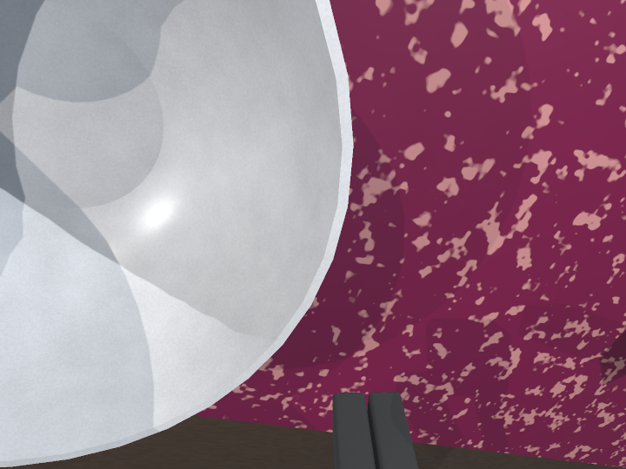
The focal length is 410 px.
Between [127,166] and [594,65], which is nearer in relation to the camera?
[127,166]

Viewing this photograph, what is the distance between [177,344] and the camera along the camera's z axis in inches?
6.29

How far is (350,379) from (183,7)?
0.732 ft

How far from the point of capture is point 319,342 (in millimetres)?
245

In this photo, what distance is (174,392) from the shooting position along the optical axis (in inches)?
5.74

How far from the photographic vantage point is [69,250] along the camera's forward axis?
179mm

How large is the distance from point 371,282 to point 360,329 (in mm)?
34

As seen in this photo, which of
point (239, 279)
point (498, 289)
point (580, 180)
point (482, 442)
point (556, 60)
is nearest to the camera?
point (239, 279)

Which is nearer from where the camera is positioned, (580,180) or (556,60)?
(556,60)

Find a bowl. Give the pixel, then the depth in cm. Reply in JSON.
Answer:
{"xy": [158, 207], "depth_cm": 18.1}

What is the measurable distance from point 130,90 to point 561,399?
1.184 feet

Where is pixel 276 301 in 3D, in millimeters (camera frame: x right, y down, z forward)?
(-13, 23, 139)

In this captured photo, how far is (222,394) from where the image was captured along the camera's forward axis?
13.7 centimetres

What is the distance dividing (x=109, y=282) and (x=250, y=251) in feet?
0.227

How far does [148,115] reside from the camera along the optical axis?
167 mm

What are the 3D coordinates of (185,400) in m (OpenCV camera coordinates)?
(-0.044, 0.057, 0.141)

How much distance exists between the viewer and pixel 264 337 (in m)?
0.136

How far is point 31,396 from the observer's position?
0.493ft
